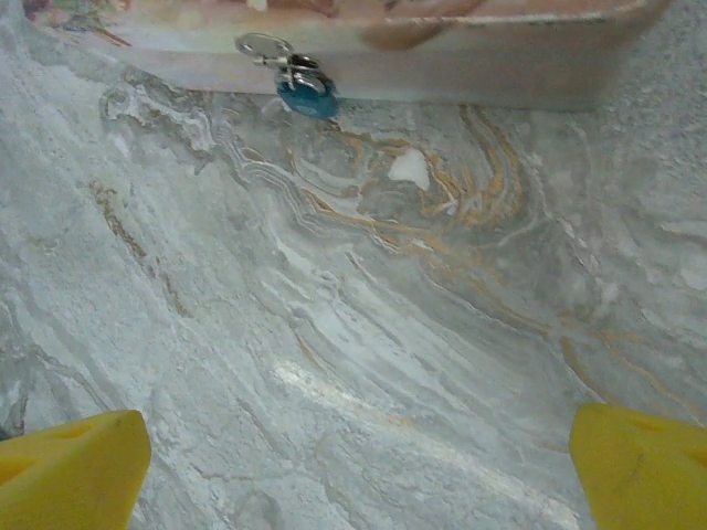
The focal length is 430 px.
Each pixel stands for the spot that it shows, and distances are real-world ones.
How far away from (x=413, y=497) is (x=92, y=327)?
0.246 metres

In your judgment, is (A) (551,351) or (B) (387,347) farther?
(B) (387,347)

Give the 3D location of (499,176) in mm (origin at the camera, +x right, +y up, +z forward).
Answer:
(66, 41, 197)

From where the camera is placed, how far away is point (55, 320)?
0.320 meters

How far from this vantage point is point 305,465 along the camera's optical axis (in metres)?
0.243

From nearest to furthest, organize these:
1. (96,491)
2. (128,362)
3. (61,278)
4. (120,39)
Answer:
(96,491) < (120,39) < (128,362) < (61,278)

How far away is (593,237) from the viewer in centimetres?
18.4

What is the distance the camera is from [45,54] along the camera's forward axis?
31.1 cm

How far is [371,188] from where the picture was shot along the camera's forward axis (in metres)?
0.221

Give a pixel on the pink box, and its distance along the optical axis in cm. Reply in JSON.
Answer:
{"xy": [464, 61], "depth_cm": 14.4}

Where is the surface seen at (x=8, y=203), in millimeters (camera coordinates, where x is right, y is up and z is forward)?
(-272, 49, 336)

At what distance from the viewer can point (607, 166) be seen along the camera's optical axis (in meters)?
0.181

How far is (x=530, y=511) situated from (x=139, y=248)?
0.271m

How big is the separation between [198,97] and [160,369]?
17.5 cm

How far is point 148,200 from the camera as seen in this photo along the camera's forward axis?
0.280m

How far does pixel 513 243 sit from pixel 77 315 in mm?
300

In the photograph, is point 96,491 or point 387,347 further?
point 387,347

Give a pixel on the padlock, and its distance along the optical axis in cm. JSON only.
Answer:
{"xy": [306, 96], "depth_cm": 18.5}

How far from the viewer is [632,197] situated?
0.178 meters
